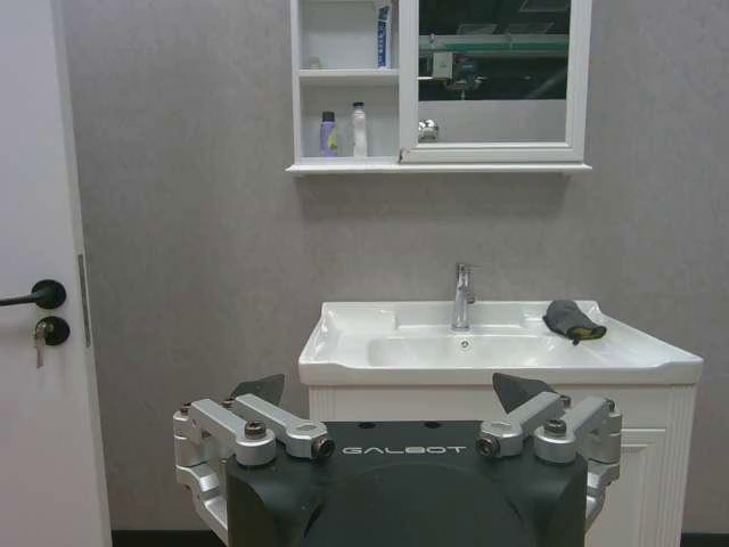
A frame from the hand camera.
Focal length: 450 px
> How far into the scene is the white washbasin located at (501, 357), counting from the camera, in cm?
113.1 centimetres
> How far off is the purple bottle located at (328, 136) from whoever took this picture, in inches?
44.9 inches
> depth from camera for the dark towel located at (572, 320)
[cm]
114.2 centimetres
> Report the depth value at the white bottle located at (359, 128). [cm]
114.8 centimetres
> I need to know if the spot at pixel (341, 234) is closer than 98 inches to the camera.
yes
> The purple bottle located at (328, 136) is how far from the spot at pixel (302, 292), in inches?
16.9 inches
